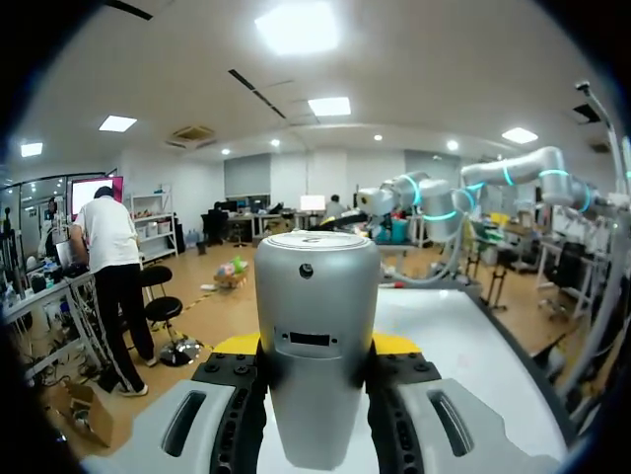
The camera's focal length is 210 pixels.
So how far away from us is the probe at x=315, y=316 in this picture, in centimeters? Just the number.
7
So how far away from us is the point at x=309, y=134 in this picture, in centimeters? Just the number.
399
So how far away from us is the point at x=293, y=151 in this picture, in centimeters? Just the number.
501
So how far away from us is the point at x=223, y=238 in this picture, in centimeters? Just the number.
530
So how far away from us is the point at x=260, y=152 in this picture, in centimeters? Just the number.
504
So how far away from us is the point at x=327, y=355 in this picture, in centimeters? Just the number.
7
